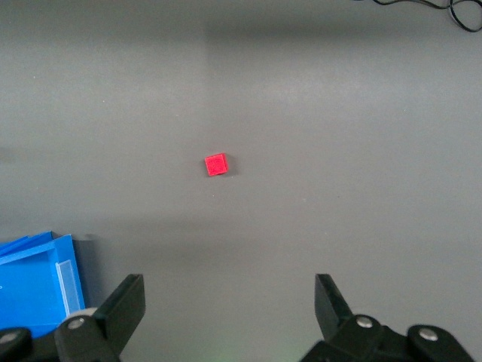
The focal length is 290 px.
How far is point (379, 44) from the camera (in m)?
0.547
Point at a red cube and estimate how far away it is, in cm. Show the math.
Location: (216, 164)
Edge pixels: (206, 167), (227, 162)
Size in the image = sqrt((227 - 206)**2 + (167 - 162)**2) = 22 px
Physical size ~ 4.2 cm
Distance = focal length * physical size / size in the image = 290 * 4.2 / 22 = 55.4 cm
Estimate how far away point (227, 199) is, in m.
0.611
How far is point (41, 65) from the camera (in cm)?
57.8
